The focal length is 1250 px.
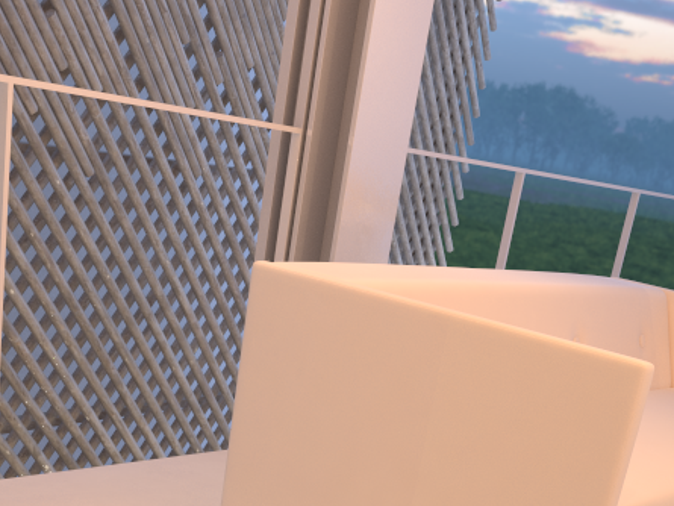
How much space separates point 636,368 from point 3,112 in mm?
849

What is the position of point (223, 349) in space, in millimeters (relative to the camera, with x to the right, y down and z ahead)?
(-408, 329, 4705)

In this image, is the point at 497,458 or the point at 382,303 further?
the point at 382,303

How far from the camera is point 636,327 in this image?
2.10 m

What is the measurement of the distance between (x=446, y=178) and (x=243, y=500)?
4.57 m

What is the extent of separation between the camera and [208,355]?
463cm

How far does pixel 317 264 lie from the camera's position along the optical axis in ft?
5.20

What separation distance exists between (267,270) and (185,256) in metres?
2.94

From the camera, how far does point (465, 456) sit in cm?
134

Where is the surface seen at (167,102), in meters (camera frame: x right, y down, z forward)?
(-0.51, -0.42, 4.24)

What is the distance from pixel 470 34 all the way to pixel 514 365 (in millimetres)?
4873

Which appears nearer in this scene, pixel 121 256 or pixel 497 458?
pixel 497 458

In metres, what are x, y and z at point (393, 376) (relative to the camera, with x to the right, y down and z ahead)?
(0.06, 0.13, 1.40)

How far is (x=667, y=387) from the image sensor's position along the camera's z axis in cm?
219

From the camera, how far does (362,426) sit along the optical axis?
142 centimetres

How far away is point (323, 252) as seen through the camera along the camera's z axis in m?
2.18

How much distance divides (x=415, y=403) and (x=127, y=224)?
2860 mm

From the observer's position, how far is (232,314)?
15.8 ft

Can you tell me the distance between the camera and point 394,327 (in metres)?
1.40

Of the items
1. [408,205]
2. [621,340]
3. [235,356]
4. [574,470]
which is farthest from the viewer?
[408,205]

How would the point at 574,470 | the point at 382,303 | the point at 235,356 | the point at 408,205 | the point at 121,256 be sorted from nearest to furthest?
1. the point at 574,470
2. the point at 382,303
3. the point at 121,256
4. the point at 235,356
5. the point at 408,205

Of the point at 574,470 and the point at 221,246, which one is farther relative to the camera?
the point at 221,246

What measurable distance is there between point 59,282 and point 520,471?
2.79 metres
